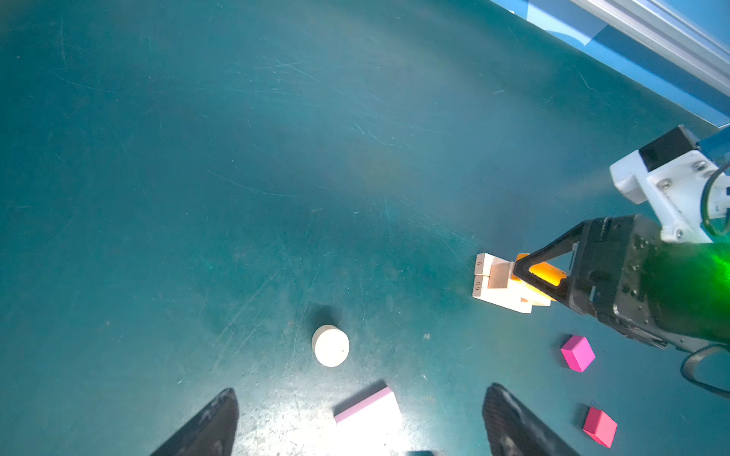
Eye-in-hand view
If I'm looking through this camera, how far away is the magenta cube near [576, 350]? Use a full sentence.

The depth of the magenta cube near [576, 350] is 12.6 inches.

Planning a pinch grasp: is the magenta cube near [576, 350] narrower than the 2.5 inches finger gap?

Yes.

